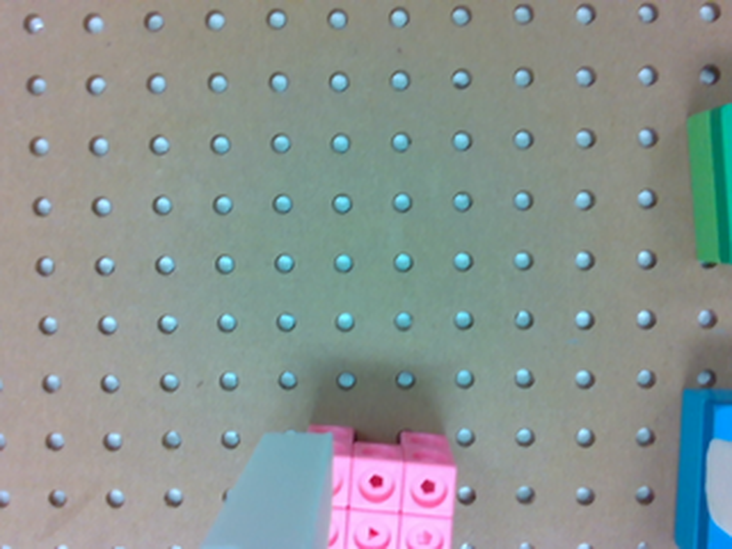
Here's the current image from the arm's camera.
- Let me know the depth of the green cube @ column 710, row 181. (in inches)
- About 10.8 in.
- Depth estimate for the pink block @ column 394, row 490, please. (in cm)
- Close to 25.7 cm.
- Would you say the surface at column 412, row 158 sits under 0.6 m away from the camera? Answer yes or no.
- yes
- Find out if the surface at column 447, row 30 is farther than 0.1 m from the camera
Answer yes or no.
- yes
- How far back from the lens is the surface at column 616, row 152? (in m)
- Maybe 0.286 m.
